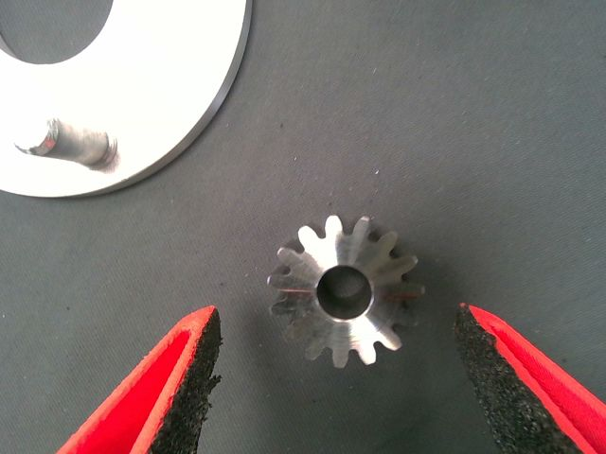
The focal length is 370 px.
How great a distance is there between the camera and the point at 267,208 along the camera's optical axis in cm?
12.2

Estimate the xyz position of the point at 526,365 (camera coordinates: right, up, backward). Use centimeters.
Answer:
(4.6, -2.7, -7.5)

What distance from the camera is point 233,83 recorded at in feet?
0.40

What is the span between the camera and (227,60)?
115 millimetres

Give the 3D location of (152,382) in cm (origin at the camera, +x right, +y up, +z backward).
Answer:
(-3.0, -3.0, -7.2)

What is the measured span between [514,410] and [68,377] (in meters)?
0.14

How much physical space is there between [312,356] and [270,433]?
0.04 metres

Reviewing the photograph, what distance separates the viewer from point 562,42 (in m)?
0.11

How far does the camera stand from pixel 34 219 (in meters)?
0.13

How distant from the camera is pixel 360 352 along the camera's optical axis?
11.3 cm

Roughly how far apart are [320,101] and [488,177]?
6.0 centimetres

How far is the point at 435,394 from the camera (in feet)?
0.40

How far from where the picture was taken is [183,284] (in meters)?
0.13

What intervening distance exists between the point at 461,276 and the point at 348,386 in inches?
2.07

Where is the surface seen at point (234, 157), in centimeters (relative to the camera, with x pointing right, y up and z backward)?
(-2.4, 2.6, -12.2)

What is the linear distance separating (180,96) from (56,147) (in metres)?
0.04

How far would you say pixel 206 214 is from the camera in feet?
0.41

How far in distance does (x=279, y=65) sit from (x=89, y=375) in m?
0.13
